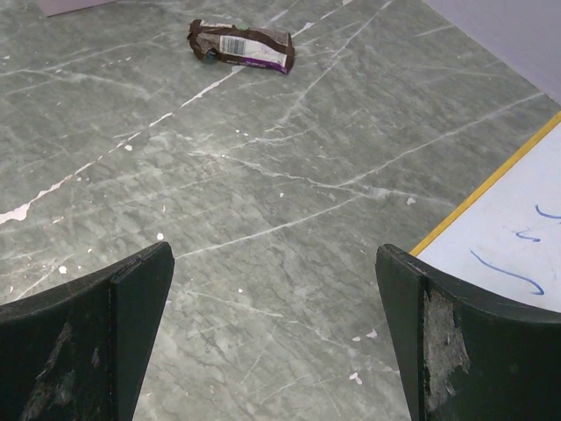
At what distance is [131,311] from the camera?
0.353ft

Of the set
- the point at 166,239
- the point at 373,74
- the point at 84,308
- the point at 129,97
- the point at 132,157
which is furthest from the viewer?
the point at 373,74

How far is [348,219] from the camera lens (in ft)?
1.194

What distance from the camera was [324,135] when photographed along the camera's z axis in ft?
1.312

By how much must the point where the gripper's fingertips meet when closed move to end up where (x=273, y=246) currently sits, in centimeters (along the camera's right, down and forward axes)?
(-1.1, 2.2, 19.9)

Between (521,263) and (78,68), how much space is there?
1.676ft

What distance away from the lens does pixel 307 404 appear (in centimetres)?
29.9

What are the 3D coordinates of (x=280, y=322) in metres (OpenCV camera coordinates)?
(-0.006, 0.107, 0.323)

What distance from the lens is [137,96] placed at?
0.405 metres

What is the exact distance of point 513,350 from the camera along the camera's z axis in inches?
2.47

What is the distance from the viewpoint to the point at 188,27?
449 millimetres

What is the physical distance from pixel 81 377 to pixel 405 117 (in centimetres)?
41.4

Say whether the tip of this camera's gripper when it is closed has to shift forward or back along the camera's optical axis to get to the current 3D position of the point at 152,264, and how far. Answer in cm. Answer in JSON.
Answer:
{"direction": "back", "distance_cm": 2.5}

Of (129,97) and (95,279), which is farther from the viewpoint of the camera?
(129,97)

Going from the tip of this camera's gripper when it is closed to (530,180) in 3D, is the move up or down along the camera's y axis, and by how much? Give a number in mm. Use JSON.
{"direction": "up", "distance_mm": 39}

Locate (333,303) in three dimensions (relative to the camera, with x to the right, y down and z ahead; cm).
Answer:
(4.5, 9.2, 33.2)

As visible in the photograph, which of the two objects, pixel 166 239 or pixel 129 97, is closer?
pixel 166 239

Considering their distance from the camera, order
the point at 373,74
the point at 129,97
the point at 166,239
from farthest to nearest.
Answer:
the point at 373,74 → the point at 129,97 → the point at 166,239

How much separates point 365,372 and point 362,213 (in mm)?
154

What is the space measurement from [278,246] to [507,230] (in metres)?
0.202

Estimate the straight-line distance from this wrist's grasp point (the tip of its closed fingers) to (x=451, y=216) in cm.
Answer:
19.9

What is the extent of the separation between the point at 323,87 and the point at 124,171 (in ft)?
0.824

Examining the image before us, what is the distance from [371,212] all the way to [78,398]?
1.057ft

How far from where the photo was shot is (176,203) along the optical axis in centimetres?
35.9

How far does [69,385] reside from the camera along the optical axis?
0.251 ft

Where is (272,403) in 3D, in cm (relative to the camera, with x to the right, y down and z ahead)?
(-1.3, 17.0, 29.8)

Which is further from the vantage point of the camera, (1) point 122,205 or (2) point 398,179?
(2) point 398,179
